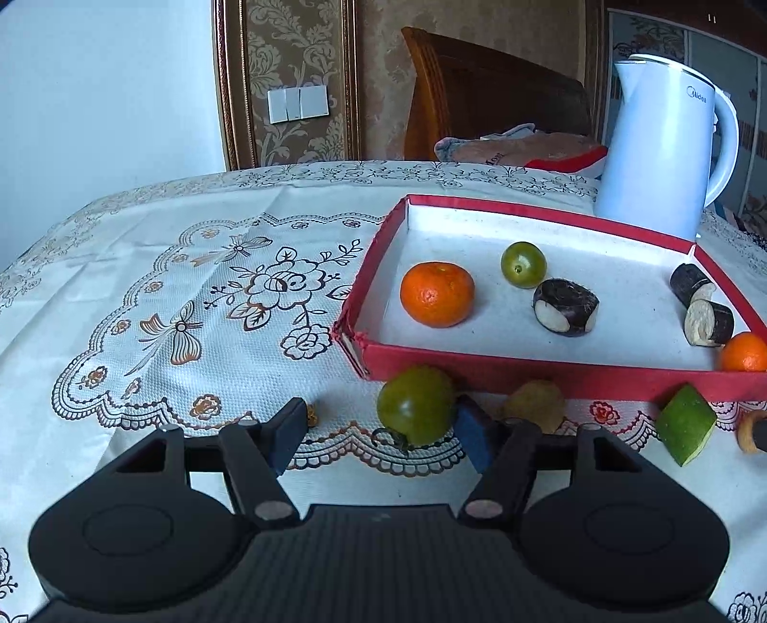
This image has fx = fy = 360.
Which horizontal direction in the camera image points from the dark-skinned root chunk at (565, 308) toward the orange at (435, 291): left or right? left
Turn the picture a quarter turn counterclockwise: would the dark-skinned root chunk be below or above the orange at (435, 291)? above
